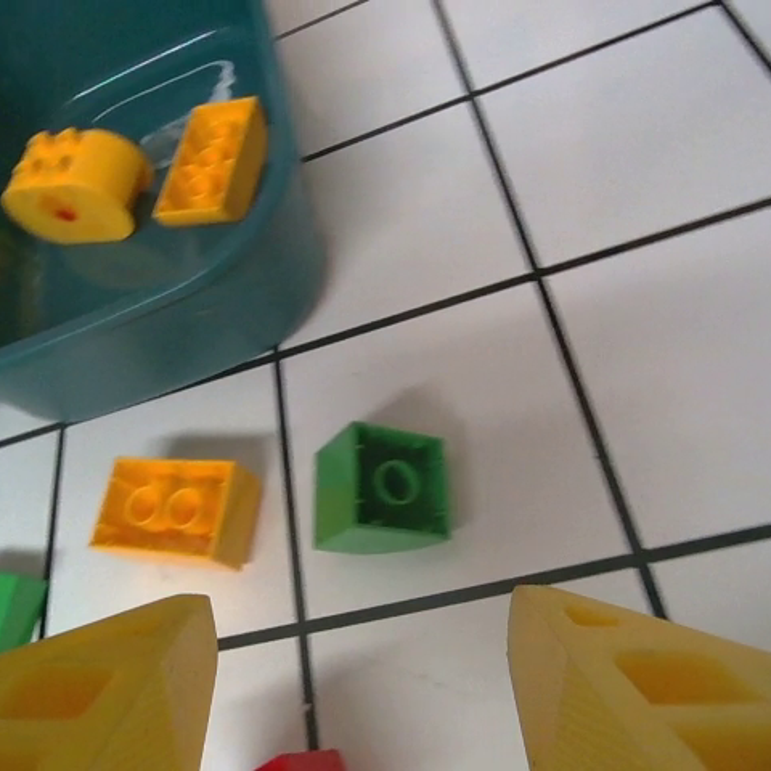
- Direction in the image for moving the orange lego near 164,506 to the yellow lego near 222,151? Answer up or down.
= up
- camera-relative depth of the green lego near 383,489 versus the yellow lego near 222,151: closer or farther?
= closer
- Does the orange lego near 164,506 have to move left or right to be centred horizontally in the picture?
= right
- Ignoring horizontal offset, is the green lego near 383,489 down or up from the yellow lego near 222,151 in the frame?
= down
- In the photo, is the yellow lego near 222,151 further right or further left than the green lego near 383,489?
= left
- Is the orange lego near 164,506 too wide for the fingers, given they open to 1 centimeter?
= yes
